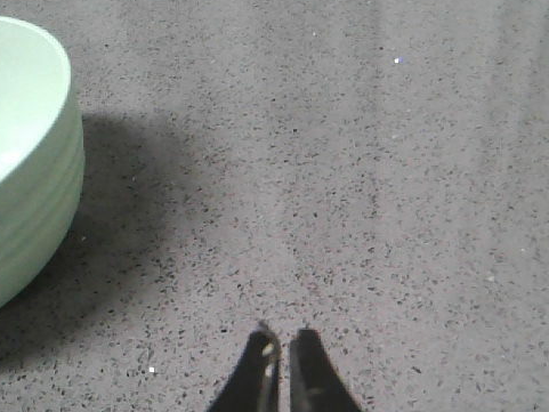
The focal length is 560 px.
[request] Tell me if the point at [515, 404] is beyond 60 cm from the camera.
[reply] No.
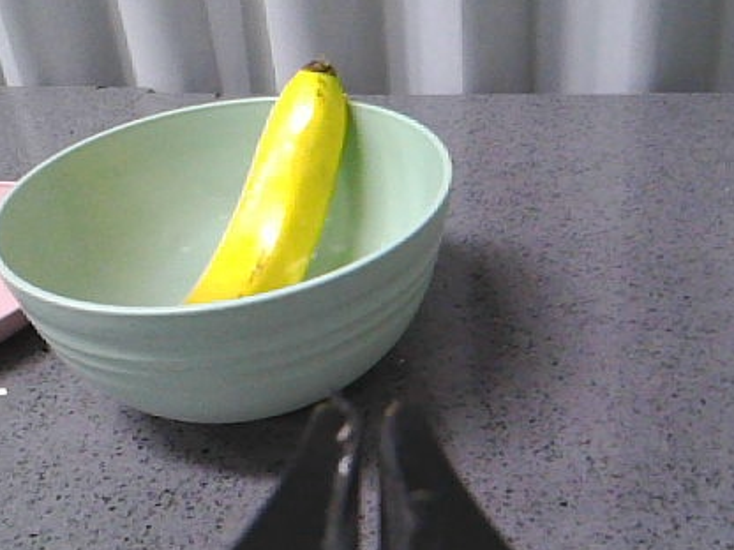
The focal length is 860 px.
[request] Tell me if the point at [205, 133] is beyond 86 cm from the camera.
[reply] No.
